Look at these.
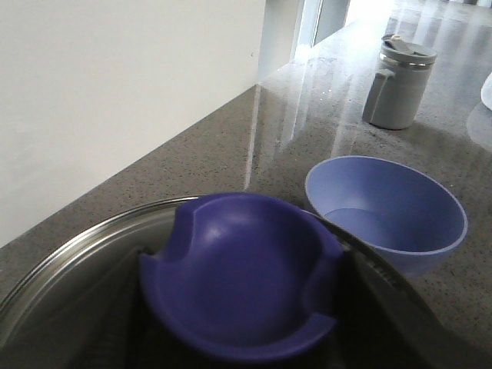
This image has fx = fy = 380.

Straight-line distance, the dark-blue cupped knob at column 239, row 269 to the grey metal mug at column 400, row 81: 55.3 centimetres.
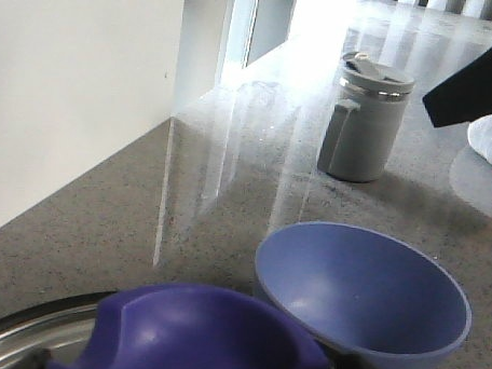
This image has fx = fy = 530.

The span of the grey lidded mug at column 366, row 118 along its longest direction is 14.3 centimetres.
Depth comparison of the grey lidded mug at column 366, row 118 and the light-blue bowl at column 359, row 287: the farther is the grey lidded mug.
